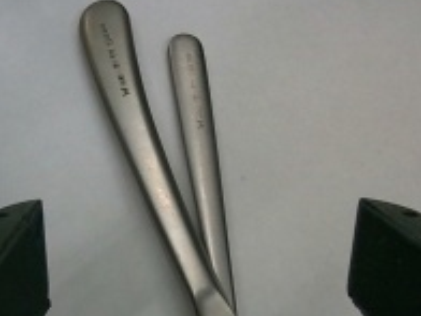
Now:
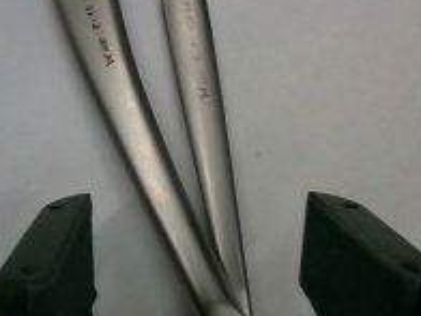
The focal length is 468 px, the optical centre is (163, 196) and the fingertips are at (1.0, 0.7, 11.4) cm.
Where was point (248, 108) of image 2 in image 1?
[236, 140]
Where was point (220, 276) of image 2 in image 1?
[210, 271]
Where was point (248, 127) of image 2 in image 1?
[235, 155]
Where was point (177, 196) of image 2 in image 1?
[176, 203]
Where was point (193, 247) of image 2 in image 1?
[188, 245]
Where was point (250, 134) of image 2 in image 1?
[236, 161]
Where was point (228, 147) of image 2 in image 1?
[219, 169]
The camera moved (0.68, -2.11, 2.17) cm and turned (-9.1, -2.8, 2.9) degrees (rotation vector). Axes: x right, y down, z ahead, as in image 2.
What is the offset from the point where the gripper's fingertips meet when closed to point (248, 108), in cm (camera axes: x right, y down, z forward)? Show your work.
Same point in image 1: (236, 140)
Lens distortion: small
Corrected for the turn = (236, 140) rotated by (9.1, 2.8, -2.9) degrees = (258, 57)
Parallax in y = 57 - 108 = -51 px
Pixels from centre = 57 - 196 = -139 px
Depth = (focal length * move down - pixels from centre * move ahead) / parallax = (468 * (-2.11) - (-139) * 2.17) / (-51) = (-987.48 - (-301.63)) / (-51) = -685.85 / (-51) = 13.4 cm
Right of the camera = (x - centre x) * depth / focal length = (248 - 163) * 13.4 / 468 = 2.4 cm
Down from the camera = (y - centre y) * depth / focal length = (108 - 196) * 13.4 / 468 = -2.5 cm
Offset = (right, down, depth) - fingertips = (2.4, -2.5, 13.4) - (1.0, 0.7, 11.4) = (1.4, -3.2, 2.0) cm
Would closing now pinch that exact spot? no
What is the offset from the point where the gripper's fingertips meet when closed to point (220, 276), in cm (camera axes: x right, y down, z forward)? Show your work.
Same point in image 1: (210, 271)
Lens distortion: small
Corrected for the turn = (210, 271) rotated by (9.1, 2.8, -2.9) degrees = (234, 193)
Parallax in y = 193 - 276 = -83 px
Pixels from centre = 193 - 196 = -3 px
Depth = (focal length * move down - pixels from centre * move ahead) / parallax = (468 * (-2.11) - (-3) * 2.17) / (-83) = (-987.48 - (-6.51)) / (-83) = -980.97 / (-83) = 11.8 cm
Right of the camera = (x - centre x) * depth / focal length = (220 - 163) * 11.8 / 468 = 1.4 cm
Down from the camera = (y - centre y) * depth / focal length = (276 - 196) * 11.8 / 468 = 2.0 cm
Offset = (right, down, depth) - fingertips = (1.4, 2.0, 11.8) - (1.0, 0.7, 11.4) = (0.4, 1.3, 0.4) cm
Would closing now pinch that exact spot? maybe
